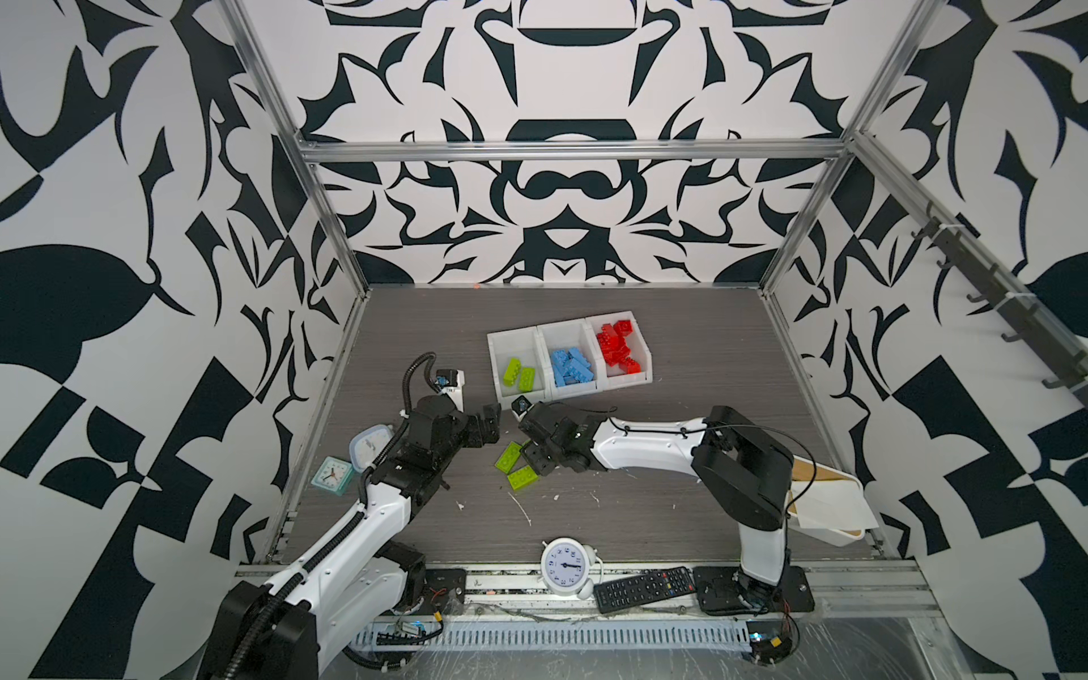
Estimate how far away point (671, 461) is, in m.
0.554
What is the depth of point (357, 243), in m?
1.165
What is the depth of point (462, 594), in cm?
74.6
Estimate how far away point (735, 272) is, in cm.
126.3
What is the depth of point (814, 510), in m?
0.800
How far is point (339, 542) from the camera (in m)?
0.488
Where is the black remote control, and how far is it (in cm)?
(640, 589), 74.4 cm
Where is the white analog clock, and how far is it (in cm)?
(567, 562), 76.4 cm
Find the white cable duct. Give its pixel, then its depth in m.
(685, 634), 0.719 m
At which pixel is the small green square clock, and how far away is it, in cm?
(335, 474), 87.2 cm
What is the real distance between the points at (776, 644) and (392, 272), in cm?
120.3
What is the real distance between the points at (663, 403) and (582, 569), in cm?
43.3
